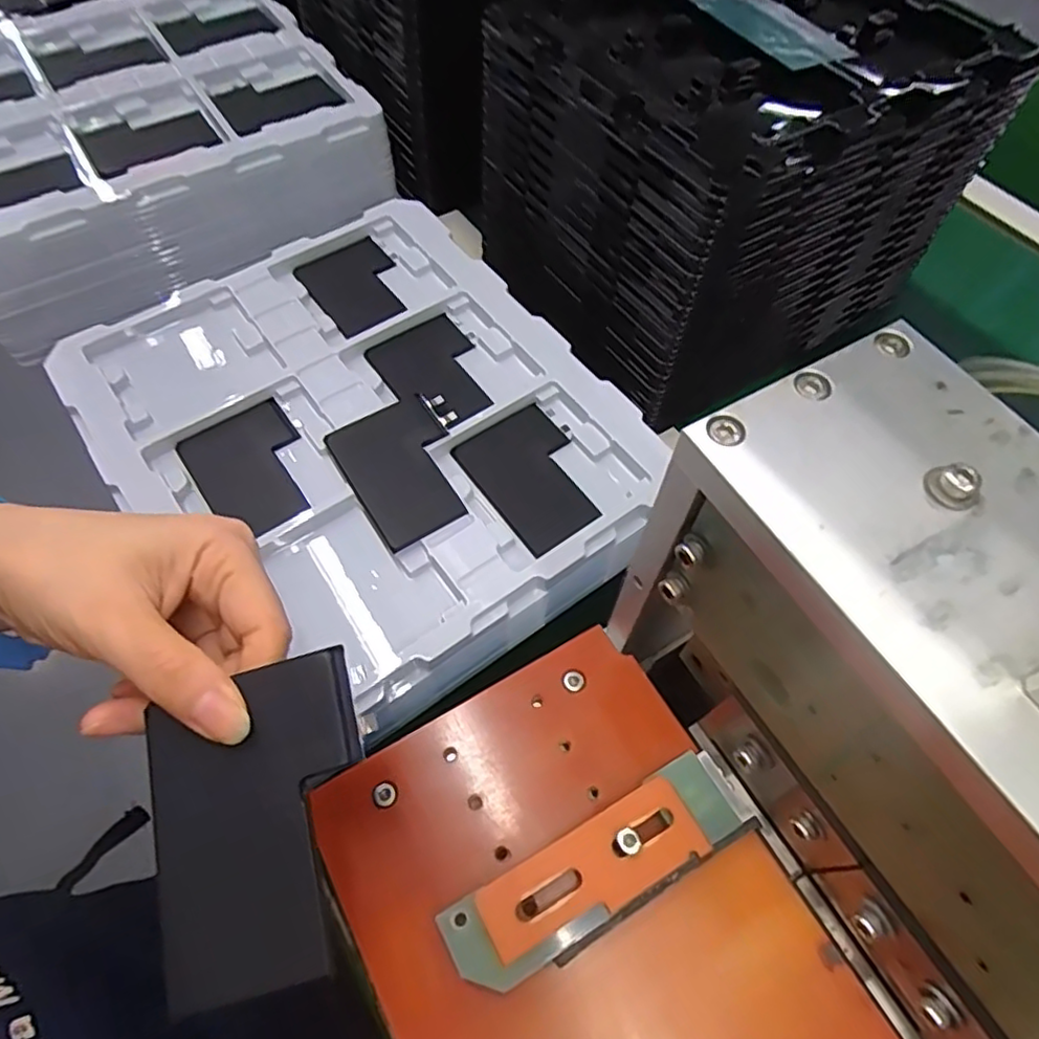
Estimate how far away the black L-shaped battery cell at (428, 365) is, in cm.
42.1
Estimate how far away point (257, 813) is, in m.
0.196
